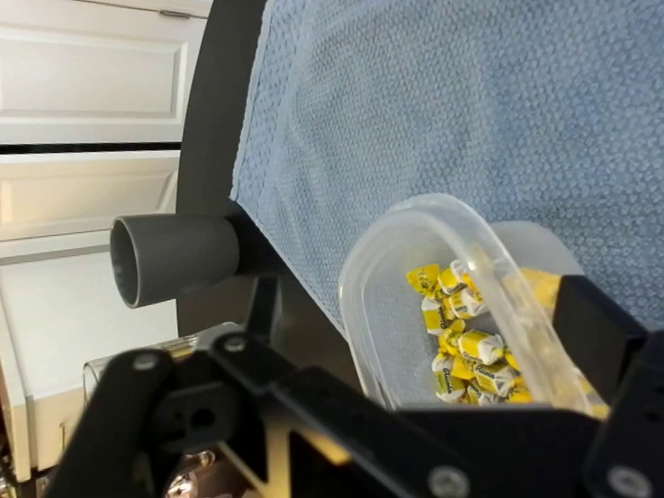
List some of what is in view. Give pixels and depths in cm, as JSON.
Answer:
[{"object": "yellow candies", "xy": [482, 346], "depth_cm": 26.4}]

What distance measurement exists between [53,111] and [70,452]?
179.9cm

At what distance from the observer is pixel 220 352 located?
0.368ft

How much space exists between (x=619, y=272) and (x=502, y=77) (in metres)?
0.109

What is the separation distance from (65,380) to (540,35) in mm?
1788

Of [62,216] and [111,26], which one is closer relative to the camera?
[111,26]

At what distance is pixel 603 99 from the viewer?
22.1cm

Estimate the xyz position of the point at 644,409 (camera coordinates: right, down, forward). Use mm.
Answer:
(54, 28, 88)

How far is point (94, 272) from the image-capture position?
78.60 inches

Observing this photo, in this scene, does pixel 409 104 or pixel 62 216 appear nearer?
pixel 409 104

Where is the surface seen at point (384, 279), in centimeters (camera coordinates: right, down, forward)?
(3.3, 1.9, 31.8)

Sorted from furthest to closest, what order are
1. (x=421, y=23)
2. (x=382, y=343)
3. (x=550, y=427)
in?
1. (x=382, y=343)
2. (x=421, y=23)
3. (x=550, y=427)

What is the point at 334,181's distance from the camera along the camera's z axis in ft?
1.219

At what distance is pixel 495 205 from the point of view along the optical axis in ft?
0.878

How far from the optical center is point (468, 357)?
10.84 inches

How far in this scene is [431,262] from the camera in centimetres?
30.2

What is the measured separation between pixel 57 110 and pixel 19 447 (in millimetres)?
1111

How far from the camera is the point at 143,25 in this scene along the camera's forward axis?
1603 millimetres
